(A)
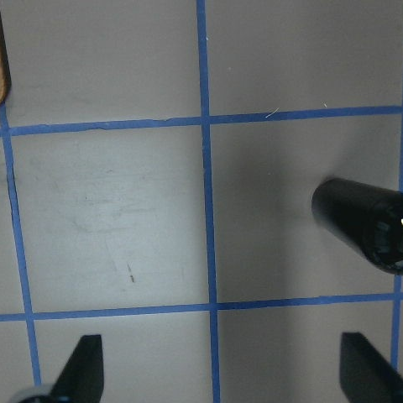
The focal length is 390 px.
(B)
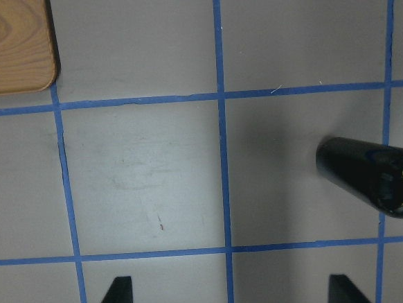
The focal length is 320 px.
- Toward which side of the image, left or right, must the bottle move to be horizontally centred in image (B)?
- Left.
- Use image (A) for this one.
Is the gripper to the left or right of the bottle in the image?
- Left.
